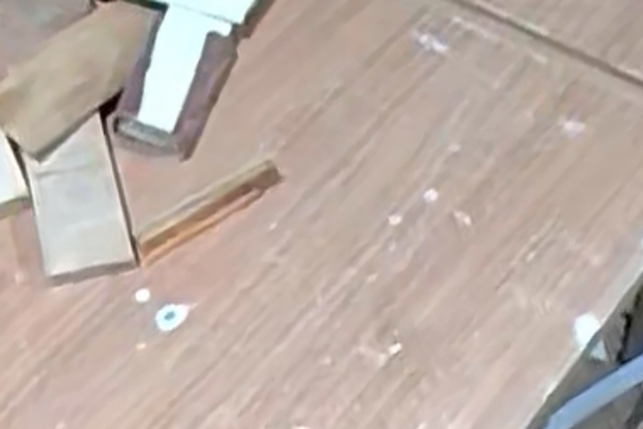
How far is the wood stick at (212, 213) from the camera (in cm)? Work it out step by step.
Edge pixels: (136, 252), (277, 165)
Real size ≈ 10.1 cm
Apparent size = √((277 - 136)² + (252 - 165)²) = 166 px
Focal length ≈ 1150 px
Distance = focal length × real size / apparent size = 1150 × 10.1 / 166 = 70.0 cm
